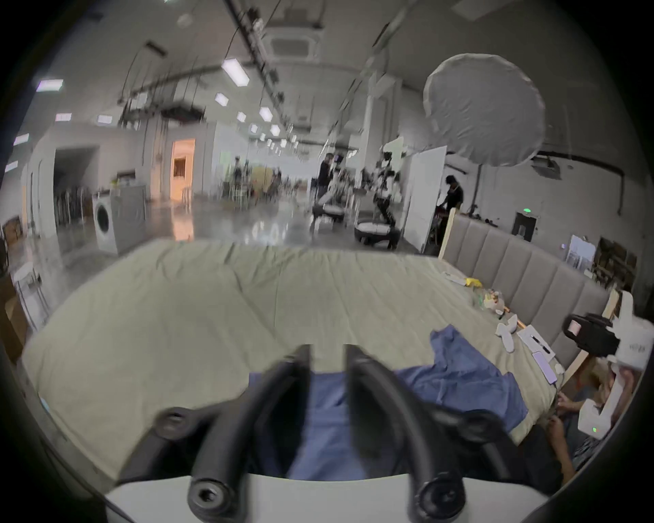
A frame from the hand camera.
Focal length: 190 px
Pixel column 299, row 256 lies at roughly 95.4 centimeters from the camera.
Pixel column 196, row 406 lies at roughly 23.1 centimeters from the camera.
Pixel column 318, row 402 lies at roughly 29.6 centimeters from the camera.
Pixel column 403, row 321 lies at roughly 57.4 centimeters from the camera.
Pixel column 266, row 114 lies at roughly 560.5 centimeters from the camera.
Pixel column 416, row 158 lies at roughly 311.5 centimeters from the camera.
